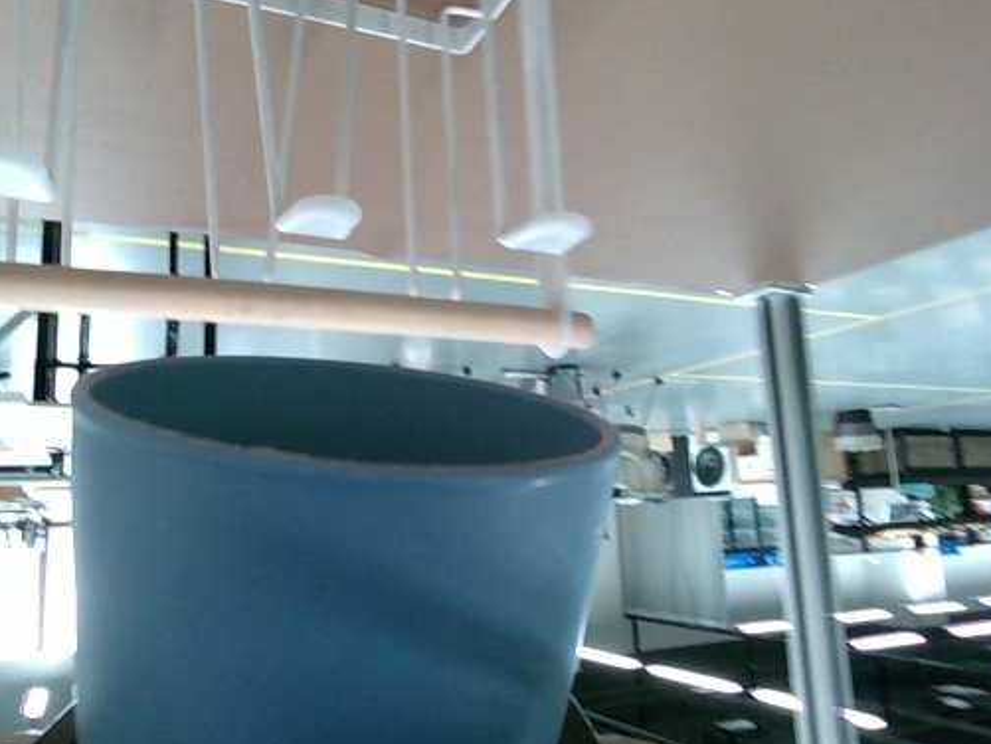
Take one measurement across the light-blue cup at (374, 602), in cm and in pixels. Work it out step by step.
Real size ≈ 6.5 cm
Endpoints: (78, 602), (586, 602)
Size in pixels = 586 − 78 = 508 px
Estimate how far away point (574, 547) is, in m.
0.092
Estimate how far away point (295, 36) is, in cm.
34.7
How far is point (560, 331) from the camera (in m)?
0.281
